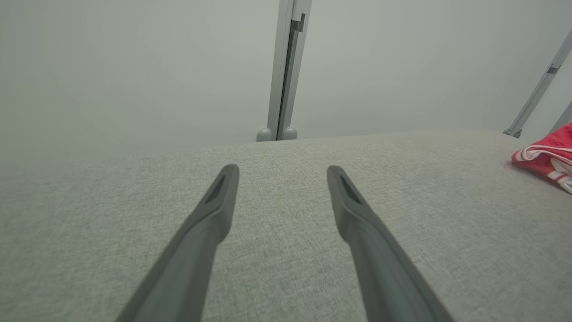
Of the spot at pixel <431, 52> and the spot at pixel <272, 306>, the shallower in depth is the spot at pixel <272, 306>.
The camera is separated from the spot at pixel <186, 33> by 42.3 centimeters.
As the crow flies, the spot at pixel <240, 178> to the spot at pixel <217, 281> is 10.0 centimeters.
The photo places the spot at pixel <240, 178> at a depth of 21.6 centimeters.
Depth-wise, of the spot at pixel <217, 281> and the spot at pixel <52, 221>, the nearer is the spot at pixel <217, 281>.
